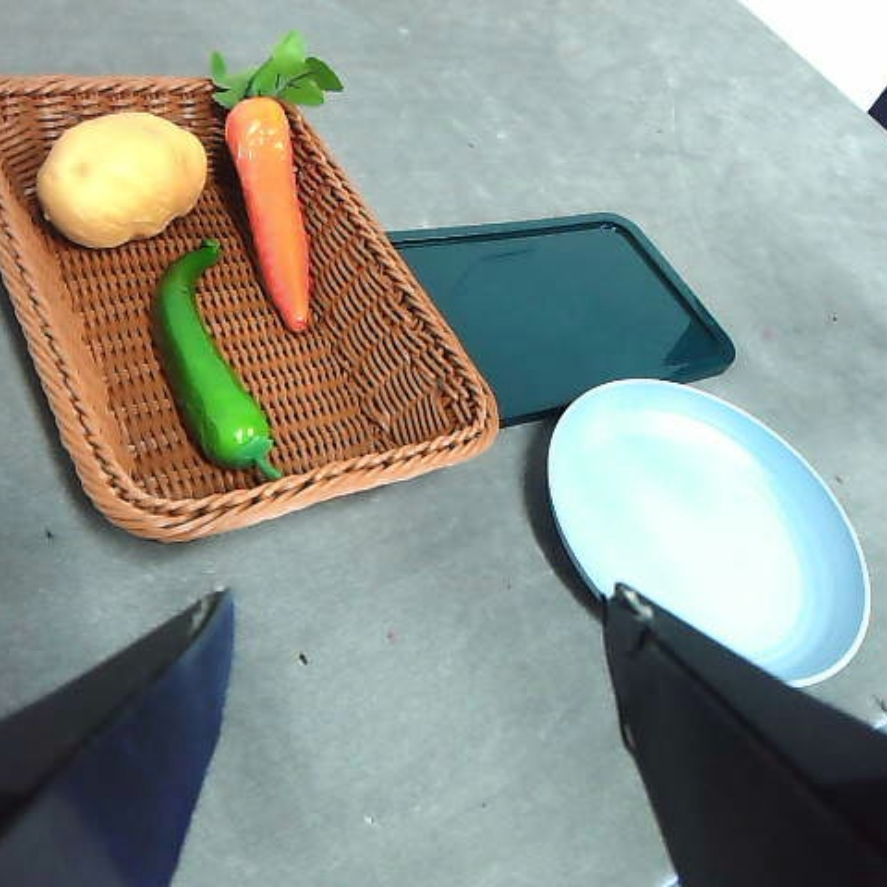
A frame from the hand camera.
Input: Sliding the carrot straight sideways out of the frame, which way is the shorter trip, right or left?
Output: Left.
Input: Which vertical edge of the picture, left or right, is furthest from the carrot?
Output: Right.
